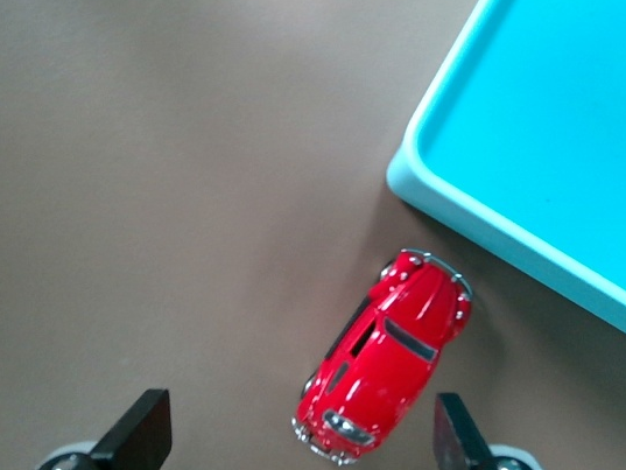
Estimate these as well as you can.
For pixel column 339, row 439 versus pixel column 295, row 433, closer to the camera is pixel column 339, row 439.
The z-distance from the camera to pixel column 354, row 360 is 149 millimetres.
Seen from the camera, pixel column 478, row 421 lies at a depth of 178 millimetres.
The distance between the lens and pixel column 457, row 309 is 154 millimetres.
The depth of pixel column 408, row 370 is 145 millimetres.
Pixel column 486, row 458 has a depth from the camera of 110 millimetres.
